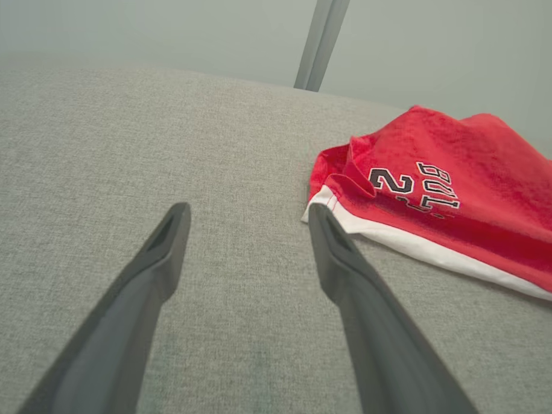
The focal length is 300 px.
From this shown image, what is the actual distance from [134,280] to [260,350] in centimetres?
10.4

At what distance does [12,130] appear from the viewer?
8.32 inches

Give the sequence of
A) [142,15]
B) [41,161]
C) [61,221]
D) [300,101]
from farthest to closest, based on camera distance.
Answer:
[142,15], [300,101], [41,161], [61,221]

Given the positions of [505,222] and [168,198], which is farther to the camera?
[505,222]

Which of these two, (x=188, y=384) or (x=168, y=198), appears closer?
(x=188, y=384)

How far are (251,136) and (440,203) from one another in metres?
0.165

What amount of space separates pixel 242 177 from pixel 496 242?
0.190m

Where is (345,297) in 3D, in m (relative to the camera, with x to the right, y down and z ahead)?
(0.018, 0.024, 0.080)

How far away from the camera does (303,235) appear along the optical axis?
0.686 feet

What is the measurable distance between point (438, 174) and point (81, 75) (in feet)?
1.246

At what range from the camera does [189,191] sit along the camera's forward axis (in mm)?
210

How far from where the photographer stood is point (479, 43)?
2.411ft

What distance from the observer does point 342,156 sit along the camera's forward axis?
0.256 metres

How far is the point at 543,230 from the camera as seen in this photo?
0.724 feet

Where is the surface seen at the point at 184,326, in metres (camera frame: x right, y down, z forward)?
(-0.048, 0.063, 0.151)

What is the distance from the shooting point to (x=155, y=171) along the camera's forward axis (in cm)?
21.6

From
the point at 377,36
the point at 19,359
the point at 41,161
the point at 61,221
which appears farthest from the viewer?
the point at 377,36

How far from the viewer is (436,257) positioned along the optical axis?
0.711ft

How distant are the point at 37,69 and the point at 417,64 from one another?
0.798m

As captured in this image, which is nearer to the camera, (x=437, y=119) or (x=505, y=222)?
(x=505, y=222)

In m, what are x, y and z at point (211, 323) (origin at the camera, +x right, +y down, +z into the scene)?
(-0.034, 0.062, 0.156)

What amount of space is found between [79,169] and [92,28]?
0.603 meters

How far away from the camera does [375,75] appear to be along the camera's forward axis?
2.511 ft
